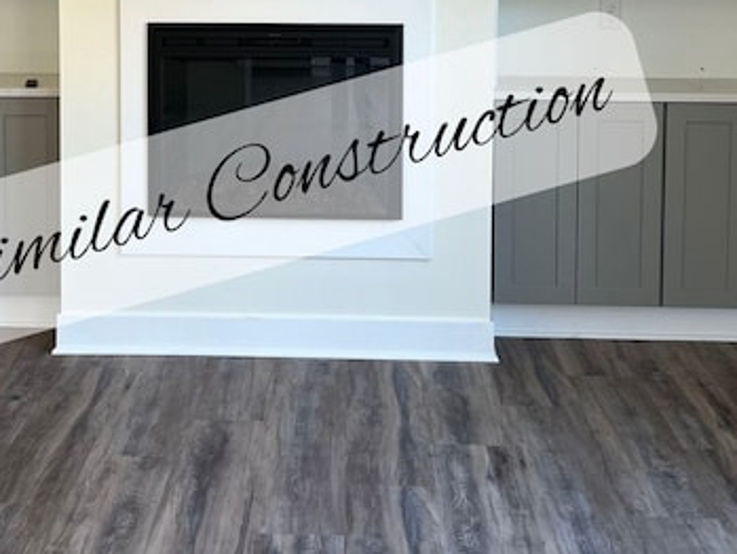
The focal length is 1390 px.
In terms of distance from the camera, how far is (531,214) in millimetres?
5109

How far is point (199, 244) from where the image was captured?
4.87 meters

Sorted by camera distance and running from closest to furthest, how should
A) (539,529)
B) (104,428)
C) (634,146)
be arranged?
1. (539,529)
2. (104,428)
3. (634,146)

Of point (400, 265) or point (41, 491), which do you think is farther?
point (400, 265)

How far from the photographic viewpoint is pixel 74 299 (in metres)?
4.89

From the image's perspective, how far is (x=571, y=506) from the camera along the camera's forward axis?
3.69 m

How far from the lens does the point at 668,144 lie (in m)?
5.06

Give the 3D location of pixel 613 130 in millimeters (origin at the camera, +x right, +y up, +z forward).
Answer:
(882, 532, 5068)

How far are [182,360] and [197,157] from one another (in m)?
0.71

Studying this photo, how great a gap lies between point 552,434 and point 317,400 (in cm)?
75

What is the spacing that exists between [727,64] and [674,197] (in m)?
0.70

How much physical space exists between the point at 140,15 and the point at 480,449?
6.18ft

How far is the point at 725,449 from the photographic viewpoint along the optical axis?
4.13 meters

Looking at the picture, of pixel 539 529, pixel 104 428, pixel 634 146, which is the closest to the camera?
pixel 539 529

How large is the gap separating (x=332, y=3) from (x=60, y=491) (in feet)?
6.41

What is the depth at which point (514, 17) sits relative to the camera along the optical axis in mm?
5347

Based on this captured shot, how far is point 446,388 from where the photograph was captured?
4.63m

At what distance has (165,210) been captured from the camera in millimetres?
4846

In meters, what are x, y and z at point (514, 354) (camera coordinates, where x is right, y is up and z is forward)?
(0.52, -0.27, 5.02)

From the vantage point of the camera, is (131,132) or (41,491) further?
(131,132)

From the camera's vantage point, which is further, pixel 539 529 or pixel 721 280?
pixel 721 280

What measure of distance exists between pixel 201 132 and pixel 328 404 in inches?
42.9

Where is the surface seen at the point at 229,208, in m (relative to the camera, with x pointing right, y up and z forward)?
(-0.49, 0.24, 4.85)
